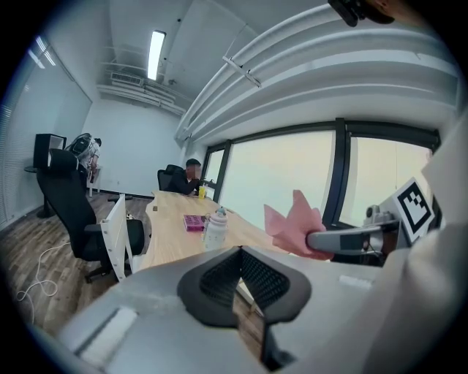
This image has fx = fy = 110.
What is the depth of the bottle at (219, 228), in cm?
39.0
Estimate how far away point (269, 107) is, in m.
0.939
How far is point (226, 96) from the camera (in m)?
1.064
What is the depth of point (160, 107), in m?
2.331
